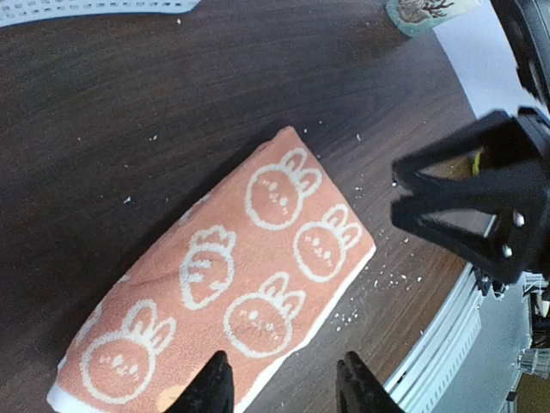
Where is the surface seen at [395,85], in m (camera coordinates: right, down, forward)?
(0.150, -0.171, 0.337)

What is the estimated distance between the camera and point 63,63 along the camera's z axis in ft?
0.49

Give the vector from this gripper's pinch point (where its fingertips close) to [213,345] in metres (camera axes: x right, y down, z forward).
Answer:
(-0.046, 0.033, 0.081)

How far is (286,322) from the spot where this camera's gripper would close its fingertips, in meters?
0.11

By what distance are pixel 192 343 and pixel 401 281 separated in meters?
0.23

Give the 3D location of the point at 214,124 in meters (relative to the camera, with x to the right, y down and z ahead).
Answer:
(-0.052, -0.069, 0.209)

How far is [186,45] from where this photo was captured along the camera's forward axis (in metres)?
0.20

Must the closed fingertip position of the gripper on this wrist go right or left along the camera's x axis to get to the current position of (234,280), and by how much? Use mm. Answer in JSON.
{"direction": "left", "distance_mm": 33}

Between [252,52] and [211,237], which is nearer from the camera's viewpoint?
[211,237]

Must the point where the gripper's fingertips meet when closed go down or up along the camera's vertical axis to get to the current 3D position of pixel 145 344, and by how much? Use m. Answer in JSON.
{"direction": "down", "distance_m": 0.023}

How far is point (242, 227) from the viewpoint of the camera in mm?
197

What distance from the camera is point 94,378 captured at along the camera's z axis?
0.384 ft

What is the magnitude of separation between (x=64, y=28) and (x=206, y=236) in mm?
204

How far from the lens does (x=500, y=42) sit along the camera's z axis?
0.40 meters

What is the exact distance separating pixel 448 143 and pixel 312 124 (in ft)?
0.46

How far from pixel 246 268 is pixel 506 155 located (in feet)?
0.59

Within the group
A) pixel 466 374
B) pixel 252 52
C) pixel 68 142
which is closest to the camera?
pixel 68 142

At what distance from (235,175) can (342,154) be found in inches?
4.80

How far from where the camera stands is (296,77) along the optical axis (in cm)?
25.4

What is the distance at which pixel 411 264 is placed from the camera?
1.008 feet

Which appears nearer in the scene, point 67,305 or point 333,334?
point 67,305

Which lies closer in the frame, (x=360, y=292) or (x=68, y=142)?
(x=68, y=142)

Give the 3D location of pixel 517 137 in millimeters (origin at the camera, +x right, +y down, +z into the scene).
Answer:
(124, -41, 114)

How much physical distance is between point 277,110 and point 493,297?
51.2 centimetres

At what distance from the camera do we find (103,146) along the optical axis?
0.17 m

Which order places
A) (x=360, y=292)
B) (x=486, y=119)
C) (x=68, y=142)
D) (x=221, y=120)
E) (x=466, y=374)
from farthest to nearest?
(x=466, y=374) > (x=360, y=292) > (x=221, y=120) > (x=68, y=142) > (x=486, y=119)

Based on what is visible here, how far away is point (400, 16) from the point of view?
353mm
